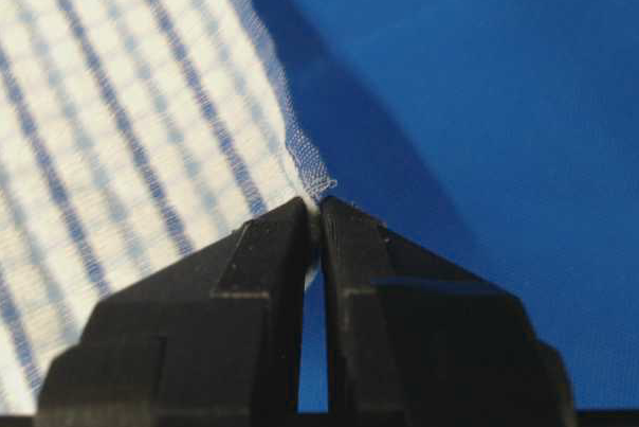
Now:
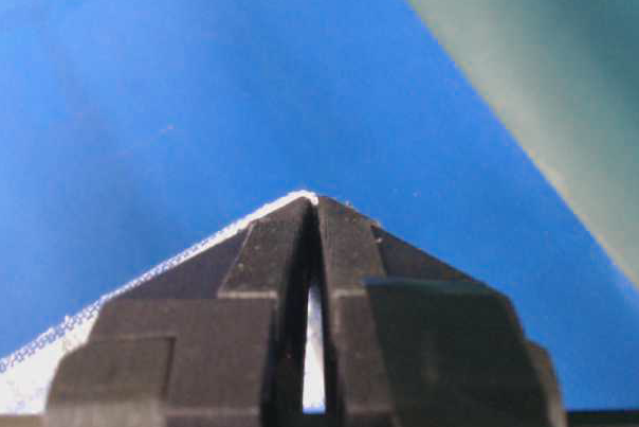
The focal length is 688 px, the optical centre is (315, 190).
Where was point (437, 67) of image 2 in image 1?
out of view
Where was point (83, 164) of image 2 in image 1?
out of view
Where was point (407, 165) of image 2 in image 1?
out of view
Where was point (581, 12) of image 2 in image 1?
out of view
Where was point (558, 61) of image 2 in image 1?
out of view
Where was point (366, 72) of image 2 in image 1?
out of view
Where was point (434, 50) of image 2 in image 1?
out of view
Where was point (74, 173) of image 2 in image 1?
out of view
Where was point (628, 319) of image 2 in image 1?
out of view
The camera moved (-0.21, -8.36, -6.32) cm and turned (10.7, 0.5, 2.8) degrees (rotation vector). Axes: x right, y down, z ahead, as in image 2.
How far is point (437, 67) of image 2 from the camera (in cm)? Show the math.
In image 1: out of view, so can't triangulate
Depth by eye ≈ 38.0 cm
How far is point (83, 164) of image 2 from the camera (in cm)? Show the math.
In image 1: out of view, so can't triangulate
Depth by eye ≈ 34.7 cm
